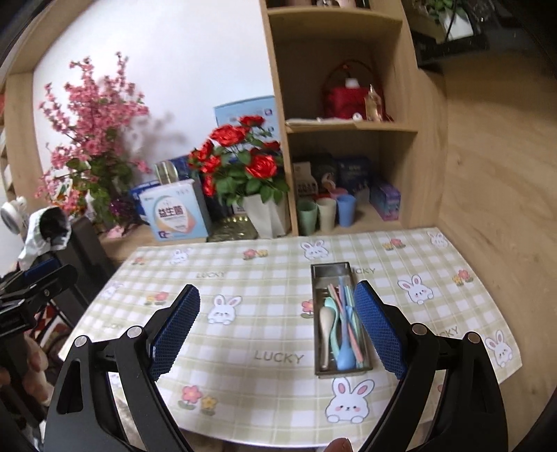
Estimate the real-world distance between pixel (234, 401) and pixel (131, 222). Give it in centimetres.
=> 113.9
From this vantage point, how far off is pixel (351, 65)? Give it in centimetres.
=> 61.9
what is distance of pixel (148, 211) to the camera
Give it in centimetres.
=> 80.8
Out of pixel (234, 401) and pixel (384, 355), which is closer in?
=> pixel (384, 355)
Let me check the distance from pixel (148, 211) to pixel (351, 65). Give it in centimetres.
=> 103.2
